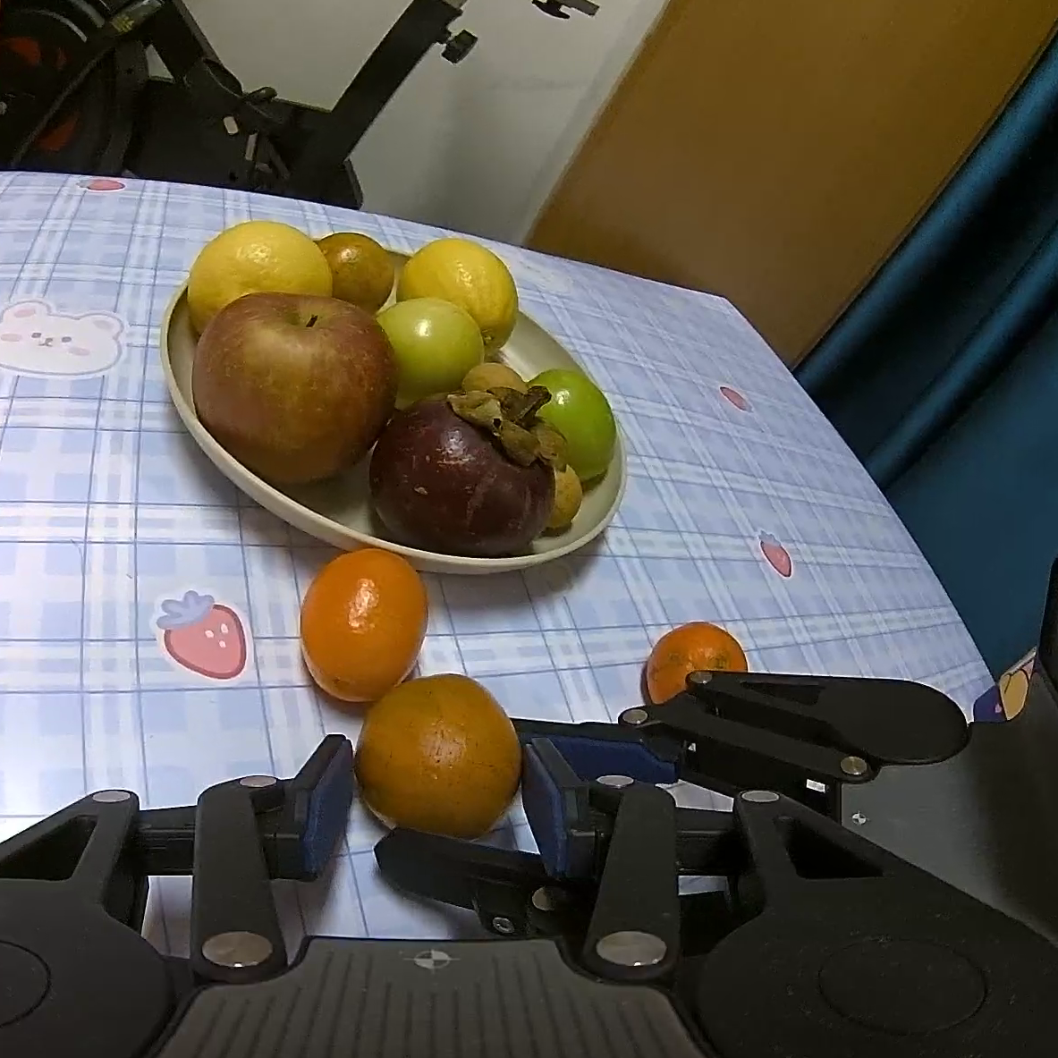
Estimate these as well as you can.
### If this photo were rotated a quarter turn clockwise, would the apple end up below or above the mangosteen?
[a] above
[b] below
[a]

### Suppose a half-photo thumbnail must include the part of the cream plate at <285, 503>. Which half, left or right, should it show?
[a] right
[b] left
[b]

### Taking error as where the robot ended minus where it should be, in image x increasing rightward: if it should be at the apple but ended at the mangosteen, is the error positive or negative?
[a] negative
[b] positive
[b]

